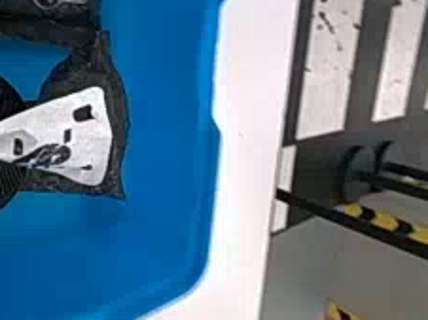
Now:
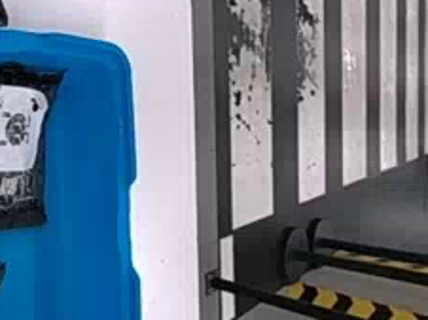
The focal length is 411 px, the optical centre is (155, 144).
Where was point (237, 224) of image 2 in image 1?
[302, 135]
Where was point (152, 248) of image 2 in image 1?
[230, 115]
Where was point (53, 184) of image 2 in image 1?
[114, 0]
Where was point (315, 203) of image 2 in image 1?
[390, 124]
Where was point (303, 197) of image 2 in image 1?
[379, 116]
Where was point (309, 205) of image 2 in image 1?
[384, 125]
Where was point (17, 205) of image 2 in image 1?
[63, 9]
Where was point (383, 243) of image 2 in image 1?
out of view
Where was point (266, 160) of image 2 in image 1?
[345, 69]
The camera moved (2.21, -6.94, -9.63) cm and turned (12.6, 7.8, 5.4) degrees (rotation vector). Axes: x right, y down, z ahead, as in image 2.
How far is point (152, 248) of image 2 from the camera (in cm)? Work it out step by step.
Match in image 1: (230, 115)
Lens distortion: small
Corrected for the turn = (230, 115) rotated by (-12.6, -7.8, -5.4) degrees = (175, 201)
Disparity in y = 201 − 248 = -47 px
Pixels from centre = 201 − 144 = 57 px
Depth = (focal length × move down − pixels from centre × move ahead) ÷ disparity = (411 × (-6.94) − 57 × (-9.63)) ÷ (-47) = (-2852.34 − (-548.91)) ÷ (-47) = -2303.43 ÷ (-47) = 49.0 cm
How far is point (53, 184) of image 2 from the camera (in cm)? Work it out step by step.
Match in image 1: (114, 0)
Lens distortion: small
Corrected for the turn = (114, 0) rotated by (-12.6, -7.8, -5.4) degrees = (51, 100)
Disparity in y = 100 − 184 = -84 px
Pixels from centre = 100 − 144 = -44 px
Depth = (focal length × move down − pixels from centre × move ahead) ÷ disparity = (411 × (-6.94) − (-44) × (-9.63)) ÷ (-84) = (-2852.34 − 423.72) ÷ (-84) = -3276.06 ÷ (-84) = 39.0 cm
